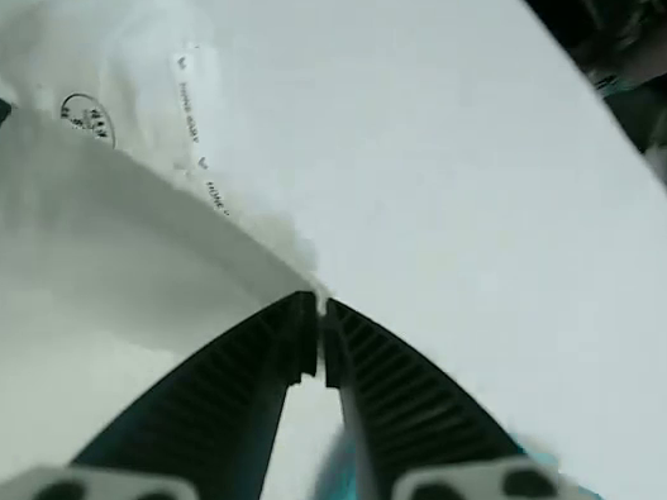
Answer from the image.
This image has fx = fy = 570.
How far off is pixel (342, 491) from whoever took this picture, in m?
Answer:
About 0.277 meters.
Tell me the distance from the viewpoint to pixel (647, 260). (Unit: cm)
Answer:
38.5 centimeters or so.
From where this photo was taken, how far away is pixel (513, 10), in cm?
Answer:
36.1 centimeters from the camera.
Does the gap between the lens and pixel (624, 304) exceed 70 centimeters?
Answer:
No.
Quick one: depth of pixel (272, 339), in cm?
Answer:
I'd estimate 11.9 centimeters.
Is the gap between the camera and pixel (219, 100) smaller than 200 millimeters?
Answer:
No.
